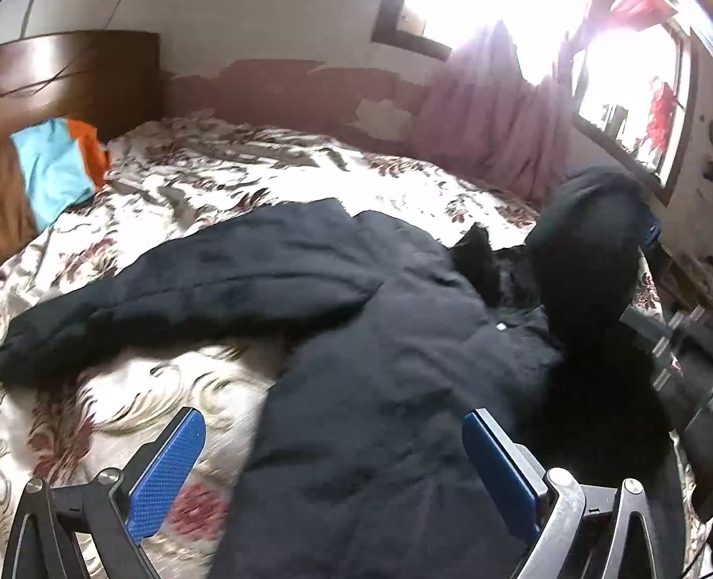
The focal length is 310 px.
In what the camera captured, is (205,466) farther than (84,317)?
No

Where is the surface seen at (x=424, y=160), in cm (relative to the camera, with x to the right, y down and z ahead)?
(26.9, -50.6, 112.2)

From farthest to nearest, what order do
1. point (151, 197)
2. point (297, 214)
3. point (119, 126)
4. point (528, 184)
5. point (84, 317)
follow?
point (528, 184) → point (119, 126) → point (151, 197) → point (297, 214) → point (84, 317)

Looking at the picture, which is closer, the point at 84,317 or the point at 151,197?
the point at 84,317

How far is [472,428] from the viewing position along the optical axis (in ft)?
0.34

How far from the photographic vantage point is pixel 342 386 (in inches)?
6.86

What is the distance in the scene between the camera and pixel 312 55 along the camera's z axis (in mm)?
931

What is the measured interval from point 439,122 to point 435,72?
209 mm

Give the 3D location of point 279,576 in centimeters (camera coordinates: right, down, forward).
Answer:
(-3.2, 12.8, 9.1)

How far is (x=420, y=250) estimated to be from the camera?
14.97 inches

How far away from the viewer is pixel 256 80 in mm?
987

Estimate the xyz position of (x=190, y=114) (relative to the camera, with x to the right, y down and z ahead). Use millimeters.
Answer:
(-694, -785, 1054)

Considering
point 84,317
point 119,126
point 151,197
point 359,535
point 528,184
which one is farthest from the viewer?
point 528,184

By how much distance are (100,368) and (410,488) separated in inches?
8.94

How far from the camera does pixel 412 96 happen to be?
1003 millimetres

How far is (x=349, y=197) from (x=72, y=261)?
0.50 metres

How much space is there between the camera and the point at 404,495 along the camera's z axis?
0.14m

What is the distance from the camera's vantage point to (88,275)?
1.030 feet

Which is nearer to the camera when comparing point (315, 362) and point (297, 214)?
point (315, 362)

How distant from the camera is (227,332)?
20.0 centimetres

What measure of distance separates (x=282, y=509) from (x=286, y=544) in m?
0.02

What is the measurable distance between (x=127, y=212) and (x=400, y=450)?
2.014 feet

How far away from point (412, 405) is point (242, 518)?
0.387 ft
